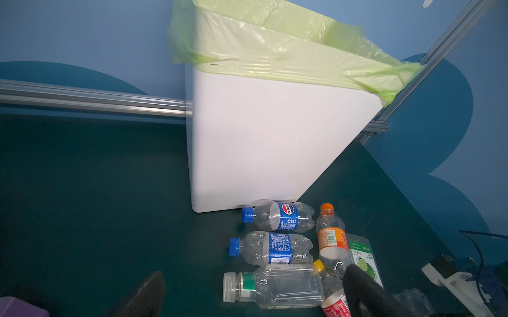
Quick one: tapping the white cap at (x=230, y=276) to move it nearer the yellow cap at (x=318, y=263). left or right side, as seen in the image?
Left.

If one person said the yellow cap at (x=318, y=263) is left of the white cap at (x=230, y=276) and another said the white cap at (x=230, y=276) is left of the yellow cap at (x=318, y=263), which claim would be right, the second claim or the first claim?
The second claim.

